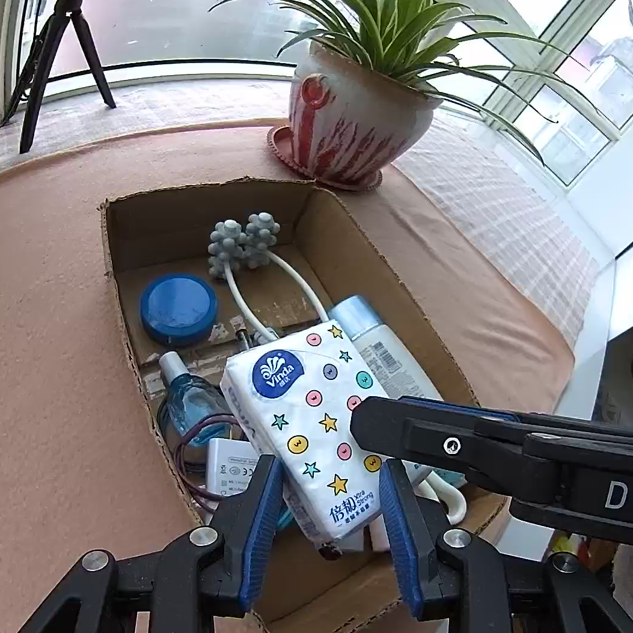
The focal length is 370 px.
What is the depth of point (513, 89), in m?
1.023
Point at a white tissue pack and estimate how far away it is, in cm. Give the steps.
Location: (315, 433)
Edge pixels: (273, 342), (376, 516)
Apparent span = sqrt((376 - 273)**2 + (516 - 342)**2) = 202 px
Physical span ~ 7.2 cm
Depth = focal length * physical span / apparent span = 370 * 7.2 / 202 = 13.2 cm
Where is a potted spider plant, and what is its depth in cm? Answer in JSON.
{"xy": [360, 120], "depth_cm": 29.4}
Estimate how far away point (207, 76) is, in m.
0.440
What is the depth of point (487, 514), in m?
0.183
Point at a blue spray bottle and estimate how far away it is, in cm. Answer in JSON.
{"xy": [188, 400], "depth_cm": 19.0}
